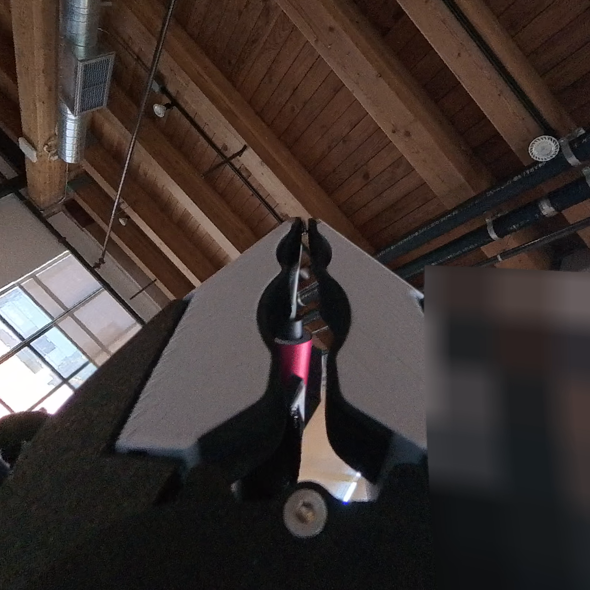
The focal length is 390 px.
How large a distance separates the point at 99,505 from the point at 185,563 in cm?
1.8

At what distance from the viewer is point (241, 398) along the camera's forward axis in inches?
2.89

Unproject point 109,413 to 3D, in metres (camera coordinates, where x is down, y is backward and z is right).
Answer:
(0.020, -0.072, -0.032)

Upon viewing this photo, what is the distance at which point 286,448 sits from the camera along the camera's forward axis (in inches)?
6.32

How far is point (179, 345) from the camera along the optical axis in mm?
84

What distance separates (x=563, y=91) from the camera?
6.344 feet

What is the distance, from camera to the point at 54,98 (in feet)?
13.064

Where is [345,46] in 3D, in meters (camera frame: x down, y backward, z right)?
(-1.447, -2.126, 0.296)

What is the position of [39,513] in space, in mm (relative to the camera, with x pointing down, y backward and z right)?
(30, -60, -36)

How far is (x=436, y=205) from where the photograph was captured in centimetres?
276.8

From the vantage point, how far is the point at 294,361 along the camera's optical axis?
0.156 metres

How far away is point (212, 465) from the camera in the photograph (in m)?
0.064

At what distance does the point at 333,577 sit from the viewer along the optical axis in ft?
0.161

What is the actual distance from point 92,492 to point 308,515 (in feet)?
0.105
